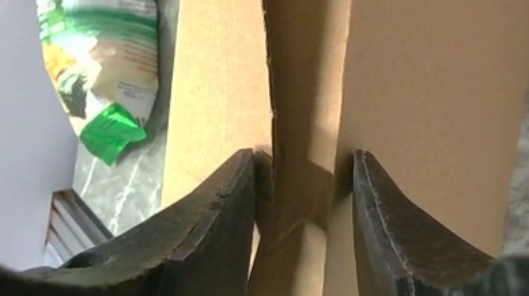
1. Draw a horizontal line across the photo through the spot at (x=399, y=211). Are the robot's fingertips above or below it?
The robot's fingertips appear above the spot at (x=399, y=211) in the photo.
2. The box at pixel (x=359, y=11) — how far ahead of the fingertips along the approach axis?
Approx. 1.0 inches.
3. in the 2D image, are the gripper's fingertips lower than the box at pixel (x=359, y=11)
Yes.
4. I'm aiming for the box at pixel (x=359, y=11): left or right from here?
Should be right.
